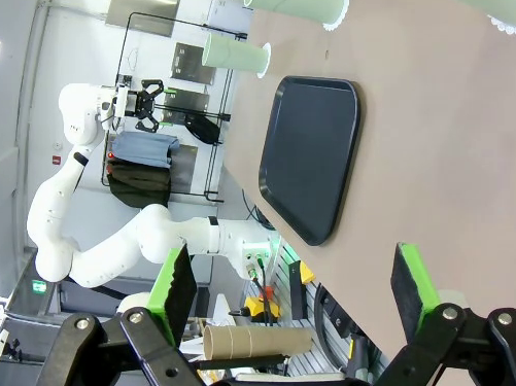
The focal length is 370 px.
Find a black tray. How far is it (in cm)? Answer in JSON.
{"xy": [316, 114], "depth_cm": 64.1}
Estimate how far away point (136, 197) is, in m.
4.04
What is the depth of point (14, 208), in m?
3.54
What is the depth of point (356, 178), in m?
0.51
